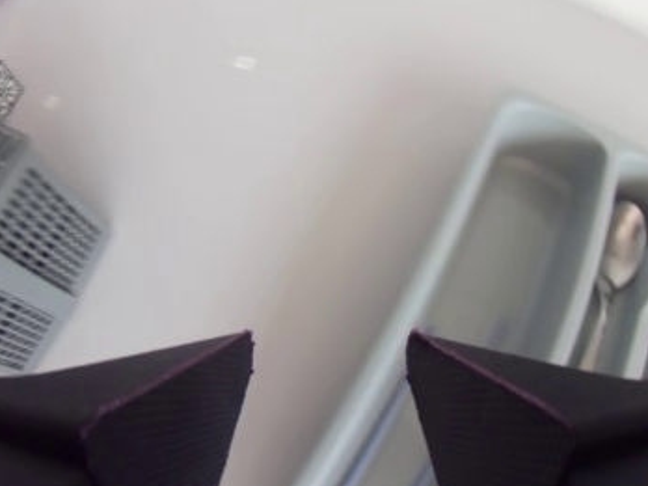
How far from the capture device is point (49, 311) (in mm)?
253

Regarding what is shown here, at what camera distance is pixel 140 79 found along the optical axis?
38.1cm

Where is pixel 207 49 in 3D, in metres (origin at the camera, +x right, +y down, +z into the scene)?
(-0.120, -0.196, 0.388)

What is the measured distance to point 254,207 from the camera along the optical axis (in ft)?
0.986

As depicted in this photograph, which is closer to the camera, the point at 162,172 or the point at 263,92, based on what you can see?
the point at 162,172

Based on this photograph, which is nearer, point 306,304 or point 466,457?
point 466,457

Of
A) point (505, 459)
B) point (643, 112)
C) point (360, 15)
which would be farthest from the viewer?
point (360, 15)

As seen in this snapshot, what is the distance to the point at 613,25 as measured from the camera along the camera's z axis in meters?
0.367

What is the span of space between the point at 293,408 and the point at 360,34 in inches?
13.12

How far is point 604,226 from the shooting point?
0.205 metres

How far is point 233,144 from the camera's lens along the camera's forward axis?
328mm

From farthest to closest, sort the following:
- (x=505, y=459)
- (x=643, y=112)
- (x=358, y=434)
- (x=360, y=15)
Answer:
(x=360, y=15) → (x=643, y=112) → (x=358, y=434) → (x=505, y=459)

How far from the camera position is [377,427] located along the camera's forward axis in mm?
227

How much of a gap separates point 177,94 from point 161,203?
121mm

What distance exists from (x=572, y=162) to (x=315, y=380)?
22.5 cm

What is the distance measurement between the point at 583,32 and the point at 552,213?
0.260 meters

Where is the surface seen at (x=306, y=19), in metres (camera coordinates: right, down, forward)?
(-0.019, -0.229, 0.393)

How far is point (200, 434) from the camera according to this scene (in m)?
0.084

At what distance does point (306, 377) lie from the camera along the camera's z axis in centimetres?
24.7

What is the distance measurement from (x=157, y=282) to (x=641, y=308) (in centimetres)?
32.7

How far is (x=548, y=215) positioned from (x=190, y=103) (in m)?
0.311

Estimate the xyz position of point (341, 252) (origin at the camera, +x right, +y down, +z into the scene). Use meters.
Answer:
(0.012, 0.006, 0.279)

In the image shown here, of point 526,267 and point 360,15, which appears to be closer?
point 526,267
